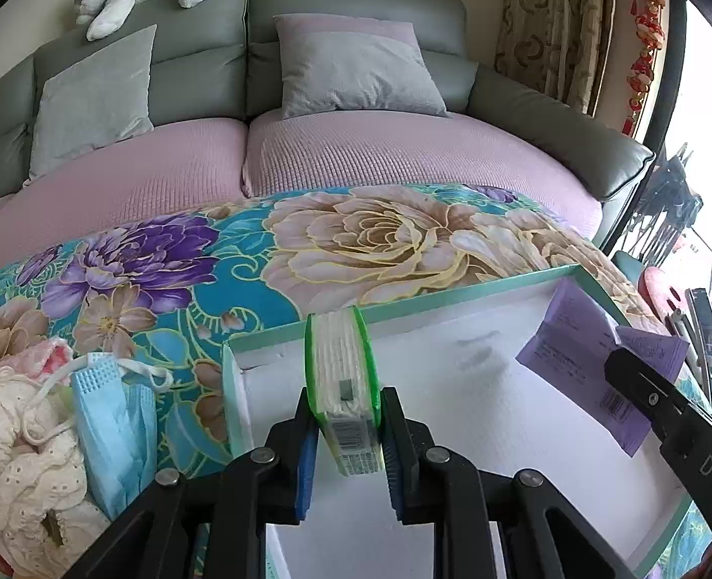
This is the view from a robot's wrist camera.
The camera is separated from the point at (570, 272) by 23.2 cm.
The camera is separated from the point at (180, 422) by 14.6 cm.
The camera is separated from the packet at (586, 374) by 13.8 cm.
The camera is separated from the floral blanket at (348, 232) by 28.3 cm.
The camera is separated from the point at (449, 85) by 84.5 cm.
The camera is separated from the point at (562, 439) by 15.0 cm.
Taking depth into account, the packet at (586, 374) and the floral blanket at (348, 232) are 22.4 cm apart.
